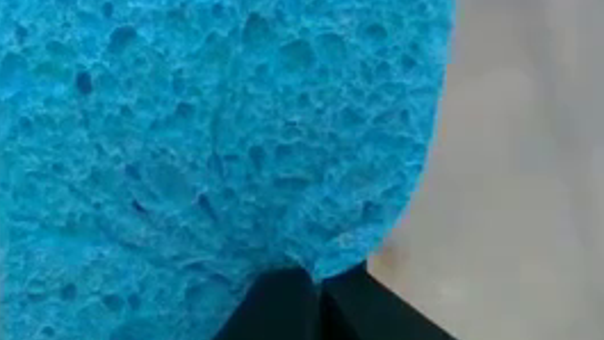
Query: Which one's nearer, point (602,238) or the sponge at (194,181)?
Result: The sponge at (194,181)
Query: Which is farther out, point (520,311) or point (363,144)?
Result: Point (520,311)
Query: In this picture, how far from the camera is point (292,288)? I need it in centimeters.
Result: 9.4 cm
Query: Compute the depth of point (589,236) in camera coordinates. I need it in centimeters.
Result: 26.9 cm
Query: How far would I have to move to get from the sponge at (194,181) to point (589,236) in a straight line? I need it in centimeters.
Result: 20.5 cm
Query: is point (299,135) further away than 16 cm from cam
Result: No
